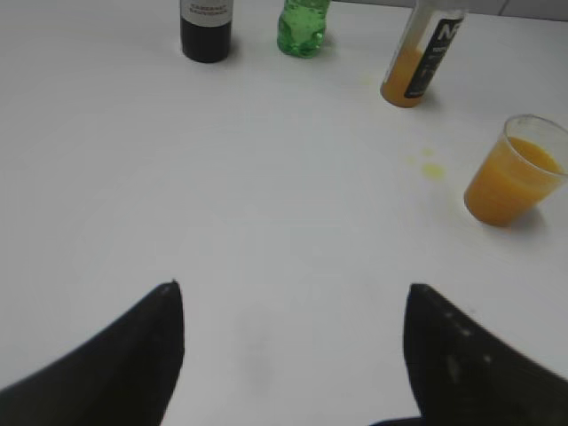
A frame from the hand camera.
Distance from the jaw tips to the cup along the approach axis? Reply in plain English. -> Looks like 235 mm.
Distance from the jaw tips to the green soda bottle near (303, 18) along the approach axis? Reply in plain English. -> Looks like 436 mm.
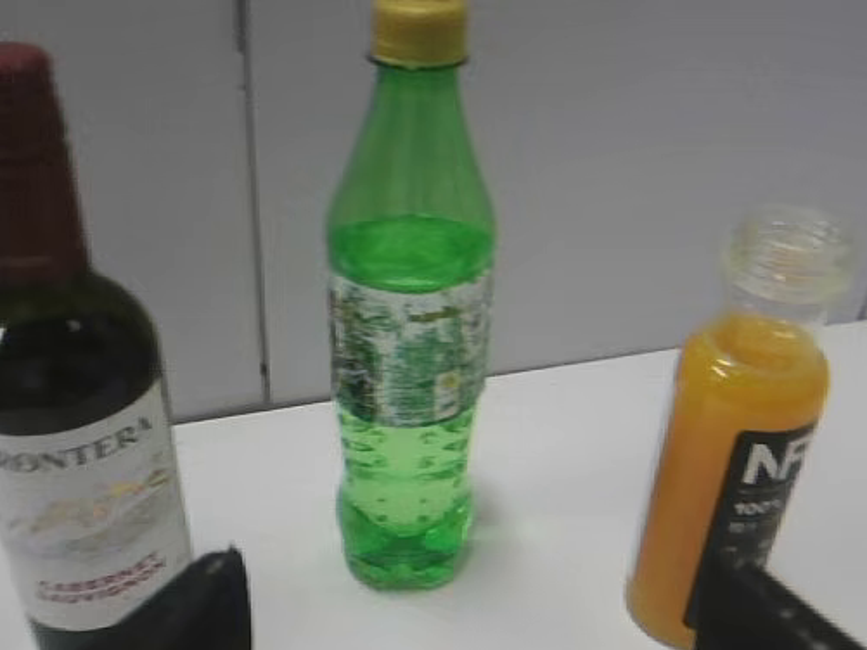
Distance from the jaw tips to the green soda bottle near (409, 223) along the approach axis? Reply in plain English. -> Looks like 216 mm.
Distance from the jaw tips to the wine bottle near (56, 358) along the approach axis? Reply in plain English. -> Looks like 156 mm.
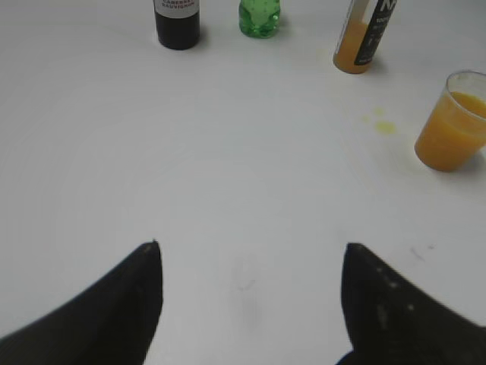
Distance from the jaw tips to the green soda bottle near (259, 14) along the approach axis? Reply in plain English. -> Looks like 439 mm.
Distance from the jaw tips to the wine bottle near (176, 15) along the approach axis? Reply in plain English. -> Looks like 403 mm.
